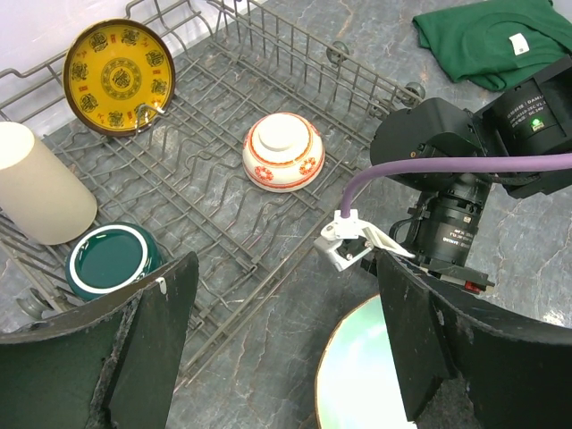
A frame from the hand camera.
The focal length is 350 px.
[request] Which is closer to the gripper's fingertips, the tall beige cup or the yellow plate at 118,67?
[reply] the tall beige cup
[request] Which horizontal direction in the frame leads the red-and-white patterned bowl at 282,154 to the tall beige cup?
[reply] left
[request] Tell me if the red-and-white patterned bowl at 282,154 is up or down from the yellow plate at 118,67 in this photo.
[reply] down
